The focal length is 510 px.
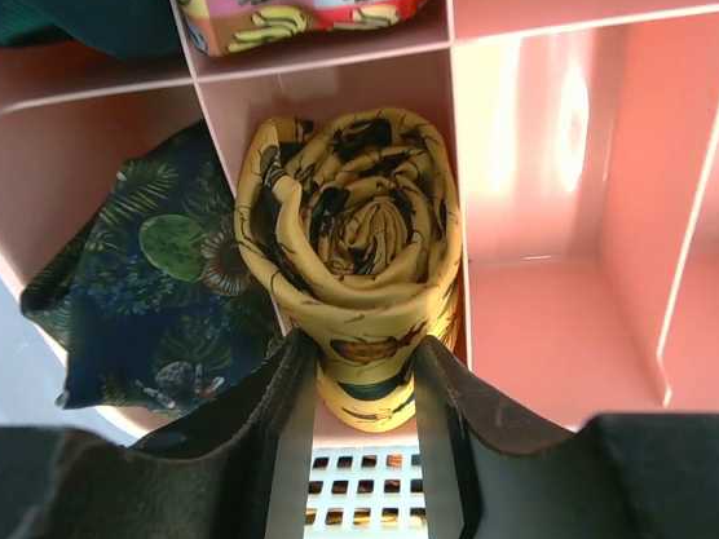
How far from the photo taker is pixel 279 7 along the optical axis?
10.4 centimetres

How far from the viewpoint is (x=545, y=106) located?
0.169 metres

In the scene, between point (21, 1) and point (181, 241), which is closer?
point (21, 1)

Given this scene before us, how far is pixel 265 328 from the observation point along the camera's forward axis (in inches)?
5.47

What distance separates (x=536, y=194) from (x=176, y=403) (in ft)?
0.463

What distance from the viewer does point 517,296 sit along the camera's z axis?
19.4 cm

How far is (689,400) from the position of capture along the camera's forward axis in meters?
0.149

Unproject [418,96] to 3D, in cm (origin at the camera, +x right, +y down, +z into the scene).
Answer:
(2.0, -5.8, 17.0)

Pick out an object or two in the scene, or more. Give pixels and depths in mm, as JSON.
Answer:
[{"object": "pink plastic compartment tray", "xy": [543, 313], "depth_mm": 186}]

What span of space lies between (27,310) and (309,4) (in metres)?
0.098

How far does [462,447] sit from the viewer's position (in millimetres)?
68

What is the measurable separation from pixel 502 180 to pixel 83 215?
14.0cm

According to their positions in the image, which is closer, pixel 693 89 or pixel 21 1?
pixel 21 1

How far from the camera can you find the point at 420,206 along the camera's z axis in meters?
0.132

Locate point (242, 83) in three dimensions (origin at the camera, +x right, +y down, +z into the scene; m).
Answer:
(-0.030, -0.048, 0.132)

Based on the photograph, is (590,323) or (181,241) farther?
(590,323)

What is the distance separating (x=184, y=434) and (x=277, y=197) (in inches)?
2.64

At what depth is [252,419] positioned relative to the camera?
8.0 centimetres
